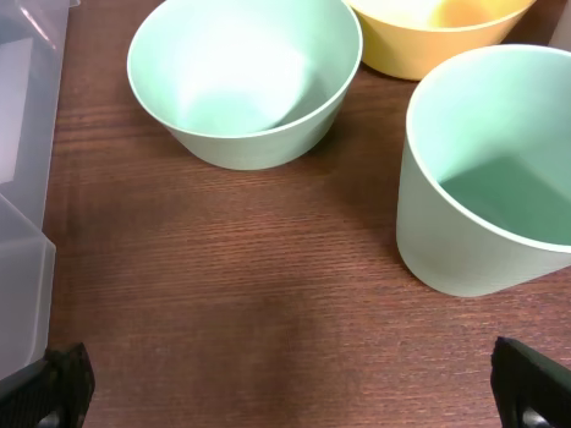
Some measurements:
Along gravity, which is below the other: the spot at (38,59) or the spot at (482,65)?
The spot at (38,59) is lower.
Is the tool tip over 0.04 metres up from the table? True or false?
True
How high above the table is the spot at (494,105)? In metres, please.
It's 0.061 metres up.
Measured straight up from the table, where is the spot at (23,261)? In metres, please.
It's 0.015 metres up.
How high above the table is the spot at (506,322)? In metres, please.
Its height is 0.000 metres.
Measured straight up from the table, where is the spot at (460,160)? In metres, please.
Its height is 0.029 metres.
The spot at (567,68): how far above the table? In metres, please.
It's 0.080 metres up.
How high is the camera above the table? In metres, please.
The camera is at 0.185 metres.
